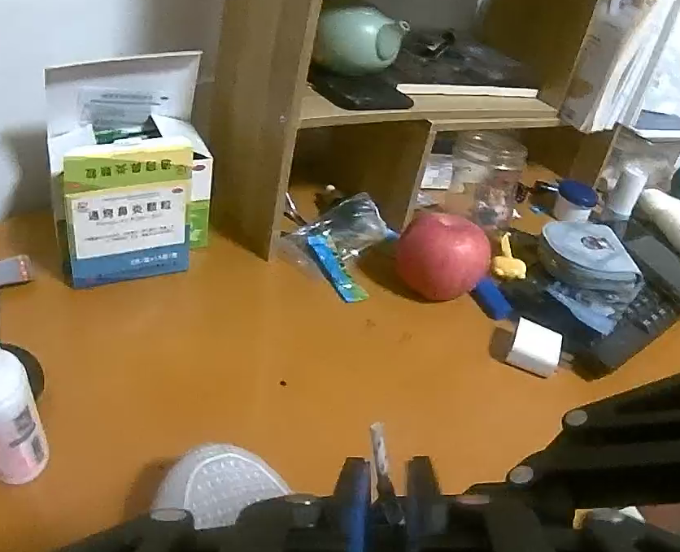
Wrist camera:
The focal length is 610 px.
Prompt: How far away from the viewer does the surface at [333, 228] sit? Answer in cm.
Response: 58.8

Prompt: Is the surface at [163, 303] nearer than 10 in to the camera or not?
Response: nope

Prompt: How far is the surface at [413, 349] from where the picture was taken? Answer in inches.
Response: 19.3

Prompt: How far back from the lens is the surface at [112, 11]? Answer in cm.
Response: 50.4

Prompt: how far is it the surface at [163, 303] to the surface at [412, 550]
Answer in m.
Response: 0.419

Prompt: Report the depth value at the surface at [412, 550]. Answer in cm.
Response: 9.9

